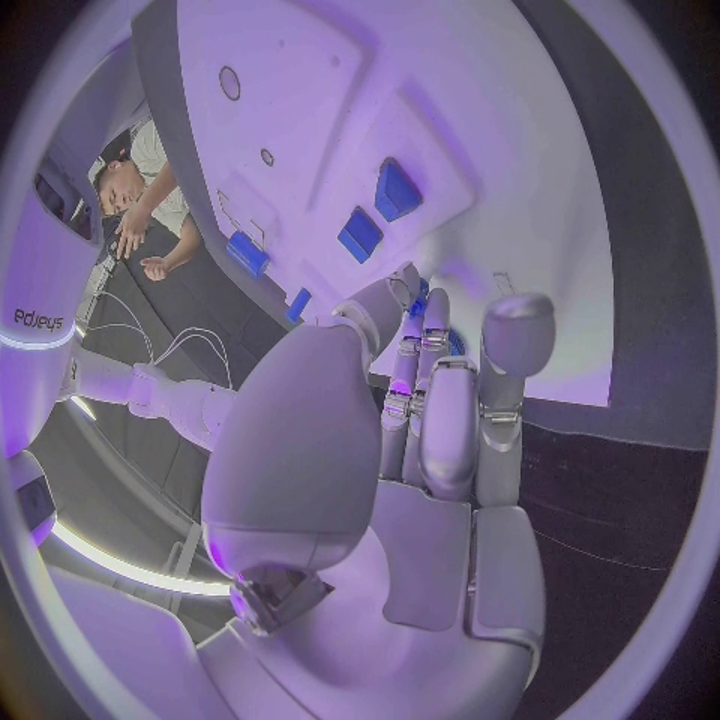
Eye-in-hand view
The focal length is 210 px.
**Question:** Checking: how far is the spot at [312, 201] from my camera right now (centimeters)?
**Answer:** approximately 13.3 cm

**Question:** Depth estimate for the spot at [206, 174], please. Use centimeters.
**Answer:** approximately 17.9 cm

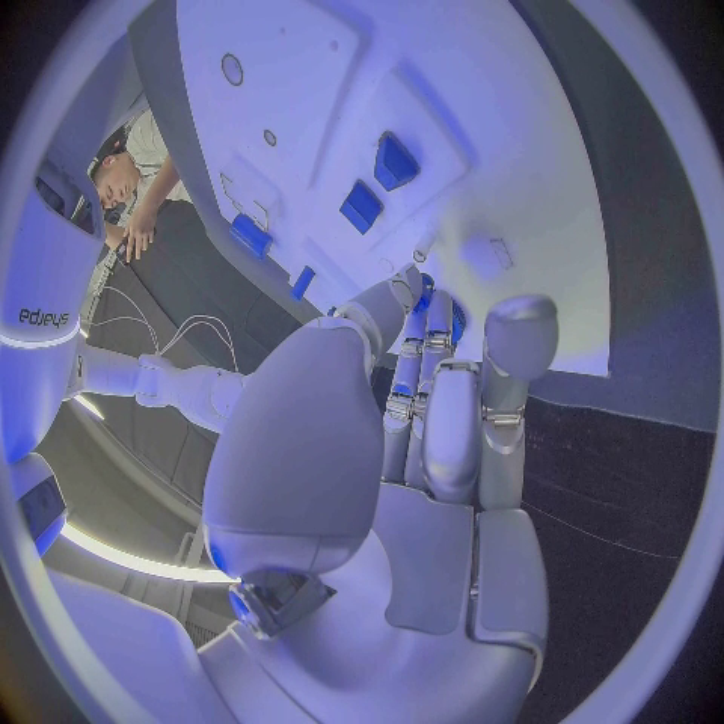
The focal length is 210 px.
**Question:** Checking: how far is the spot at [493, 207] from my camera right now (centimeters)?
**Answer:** approximately 8.5 cm

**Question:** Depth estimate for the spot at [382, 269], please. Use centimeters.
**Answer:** approximately 19.4 cm

